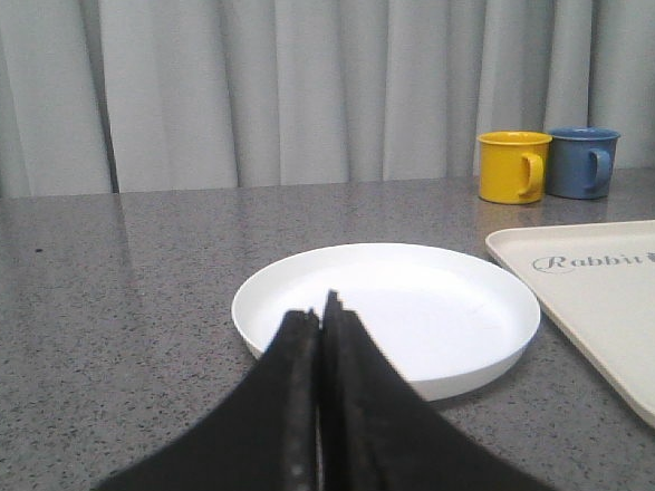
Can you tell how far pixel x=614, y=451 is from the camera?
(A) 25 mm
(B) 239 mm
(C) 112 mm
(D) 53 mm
B

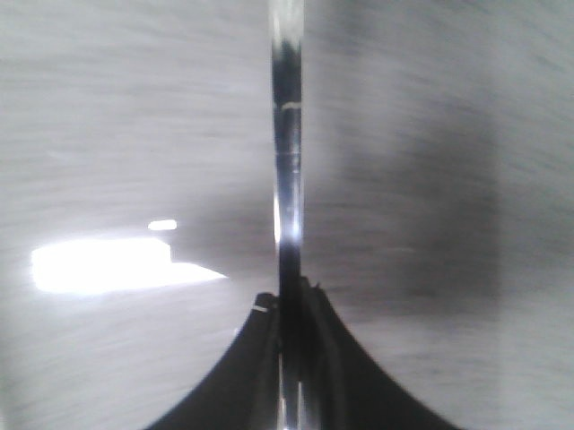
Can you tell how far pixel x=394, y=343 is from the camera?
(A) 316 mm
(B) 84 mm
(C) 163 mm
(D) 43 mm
C

